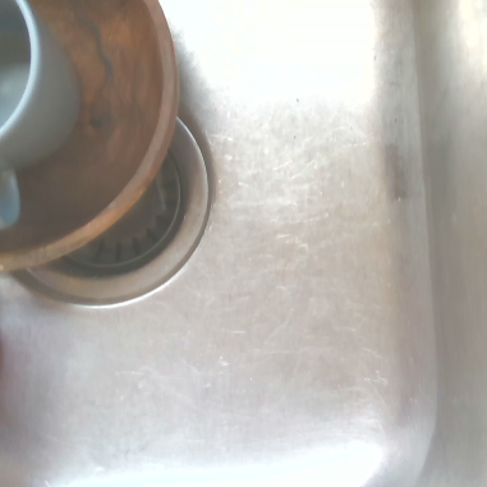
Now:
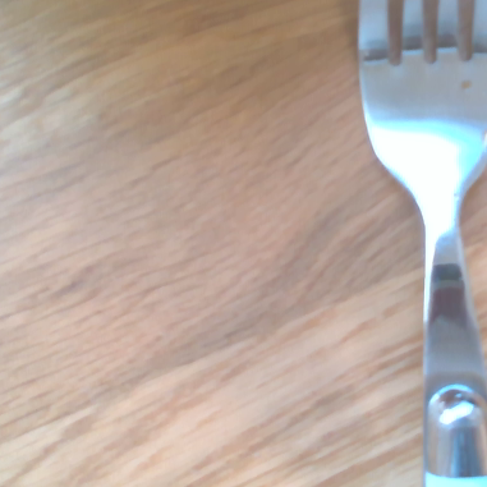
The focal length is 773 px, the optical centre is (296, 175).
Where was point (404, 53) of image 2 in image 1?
out of view
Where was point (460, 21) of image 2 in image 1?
out of view
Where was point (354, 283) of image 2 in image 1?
out of view
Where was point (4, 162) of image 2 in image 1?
out of view
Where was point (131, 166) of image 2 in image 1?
out of view
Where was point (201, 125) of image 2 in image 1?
out of view
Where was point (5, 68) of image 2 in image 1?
out of view
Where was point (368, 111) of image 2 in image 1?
out of view
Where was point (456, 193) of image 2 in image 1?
out of view
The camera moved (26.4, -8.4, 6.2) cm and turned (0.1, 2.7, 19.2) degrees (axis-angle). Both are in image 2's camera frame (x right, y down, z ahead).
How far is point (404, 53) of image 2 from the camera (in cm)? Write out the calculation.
Match in image 1: out of view, so can't triangulate
Depth ≈ 14.8 cm
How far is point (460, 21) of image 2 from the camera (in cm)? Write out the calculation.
Match in image 1: out of view, so can't triangulate
Depth ≈ 14.9 cm
